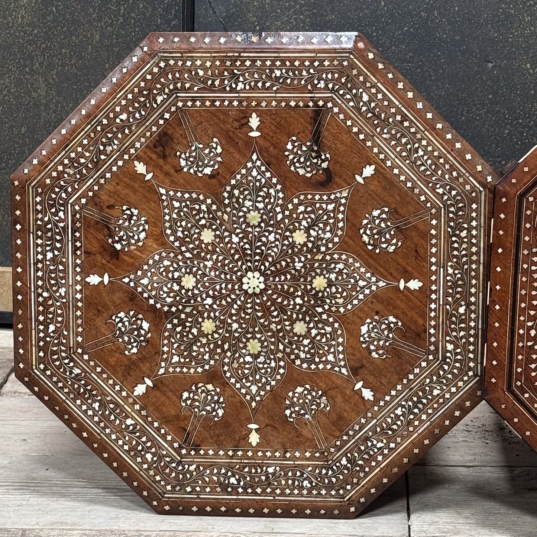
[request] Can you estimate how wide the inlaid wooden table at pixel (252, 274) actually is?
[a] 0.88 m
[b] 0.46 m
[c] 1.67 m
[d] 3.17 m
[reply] b
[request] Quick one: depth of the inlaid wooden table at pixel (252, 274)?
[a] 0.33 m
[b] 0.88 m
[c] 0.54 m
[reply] b
